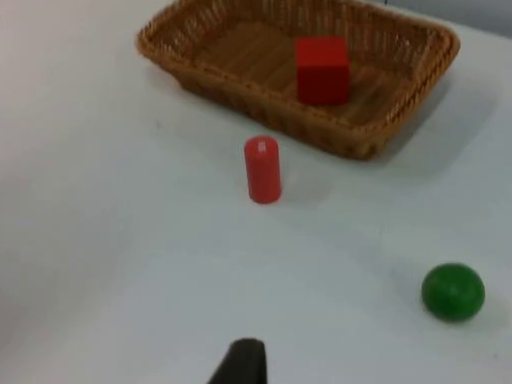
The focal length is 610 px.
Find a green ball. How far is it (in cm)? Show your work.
Position in the image: (452, 291)
Opposite edges: (421, 292), (485, 292)
Size in pixels = 485 - 421 = 64 px
Real size ≈ 4.4 cm
Depth = focal length × real size / size in pixels = 610 × 4.4 / 64 = 41.9 cm
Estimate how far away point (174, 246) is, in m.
0.51
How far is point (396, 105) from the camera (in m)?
0.54
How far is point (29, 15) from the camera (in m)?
0.77
